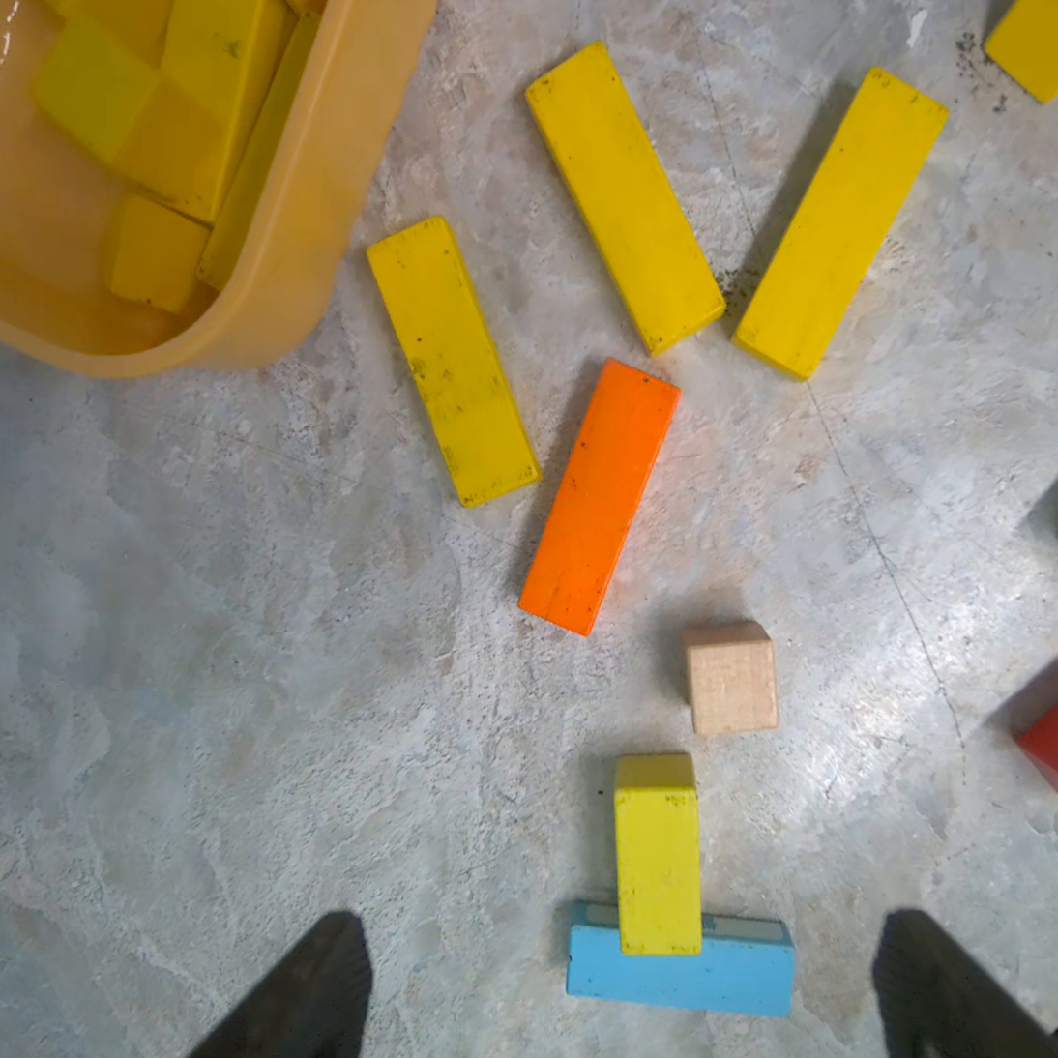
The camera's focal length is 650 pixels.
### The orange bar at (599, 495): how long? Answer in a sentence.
At its longest, the orange bar at (599, 495) measures roughly 88 millimetres.

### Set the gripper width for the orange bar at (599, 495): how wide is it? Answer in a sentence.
The estimated width of the orange bar at (599, 495) is 28 millimetres.

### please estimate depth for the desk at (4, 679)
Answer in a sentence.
The camera sees the desk at (4, 679) at a depth of 262 millimetres.

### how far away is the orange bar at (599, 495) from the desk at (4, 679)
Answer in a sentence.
As the crow flies, the desk at (4, 679) to the orange bar at (599, 495) is 252 millimetres.

